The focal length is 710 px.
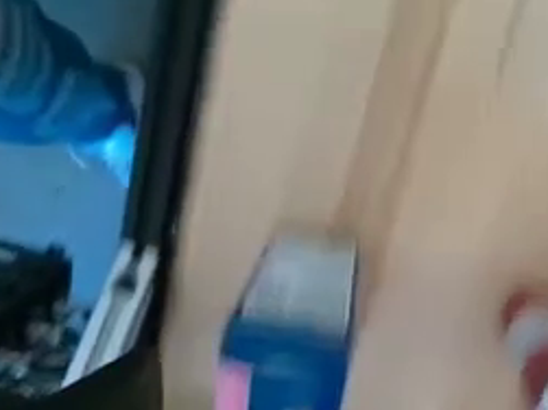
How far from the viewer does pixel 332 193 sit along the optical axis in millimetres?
328

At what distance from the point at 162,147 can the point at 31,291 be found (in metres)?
0.208

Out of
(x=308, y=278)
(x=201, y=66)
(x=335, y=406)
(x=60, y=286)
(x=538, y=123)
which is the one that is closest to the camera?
(x=335, y=406)

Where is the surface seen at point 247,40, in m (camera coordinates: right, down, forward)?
(-0.011, -0.072, 0.320)

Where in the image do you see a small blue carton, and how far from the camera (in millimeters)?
[287,387], 214 millimeters

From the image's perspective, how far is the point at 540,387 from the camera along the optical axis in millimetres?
252

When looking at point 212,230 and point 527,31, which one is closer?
point 527,31

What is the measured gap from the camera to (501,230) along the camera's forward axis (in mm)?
318

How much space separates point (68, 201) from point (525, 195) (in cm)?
103.9

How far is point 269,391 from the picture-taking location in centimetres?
21.4

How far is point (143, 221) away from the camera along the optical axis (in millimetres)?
344

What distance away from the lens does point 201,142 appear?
0.334m

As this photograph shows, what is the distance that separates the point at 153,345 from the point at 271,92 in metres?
0.142

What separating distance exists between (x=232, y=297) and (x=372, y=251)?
0.073 meters

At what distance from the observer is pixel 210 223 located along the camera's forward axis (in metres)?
0.342

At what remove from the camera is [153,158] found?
1.103 ft

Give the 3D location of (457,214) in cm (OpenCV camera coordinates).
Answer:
(8.3, 0.5, 32.0)

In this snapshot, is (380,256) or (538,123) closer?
(538,123)
